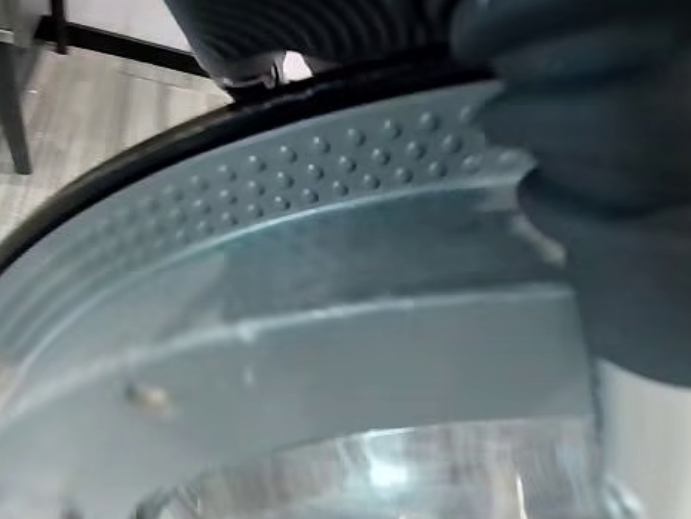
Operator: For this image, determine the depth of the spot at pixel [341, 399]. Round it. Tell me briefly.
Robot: 4 inches or so.
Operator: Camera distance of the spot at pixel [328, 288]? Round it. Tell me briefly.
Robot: The camera is 3 inches from the spot at pixel [328, 288].
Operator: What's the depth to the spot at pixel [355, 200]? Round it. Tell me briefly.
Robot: It's 3 inches away.
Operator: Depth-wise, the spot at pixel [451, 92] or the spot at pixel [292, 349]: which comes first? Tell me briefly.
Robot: It looks like the spot at pixel [451, 92] is nearer.
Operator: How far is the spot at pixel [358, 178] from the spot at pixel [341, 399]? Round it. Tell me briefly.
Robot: The distance is about 2 inches.
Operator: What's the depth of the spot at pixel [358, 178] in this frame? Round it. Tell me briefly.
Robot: Approximately 3 inches.
